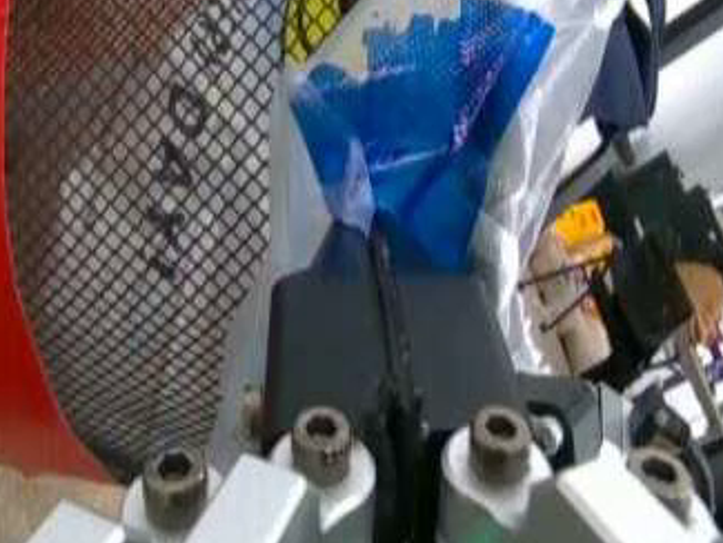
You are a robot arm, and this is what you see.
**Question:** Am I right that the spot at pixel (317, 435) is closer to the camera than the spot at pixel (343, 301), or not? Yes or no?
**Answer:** Yes.

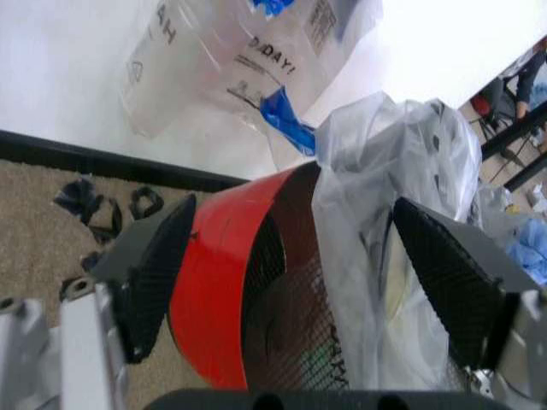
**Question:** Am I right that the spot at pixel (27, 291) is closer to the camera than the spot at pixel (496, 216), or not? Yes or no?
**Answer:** Yes.

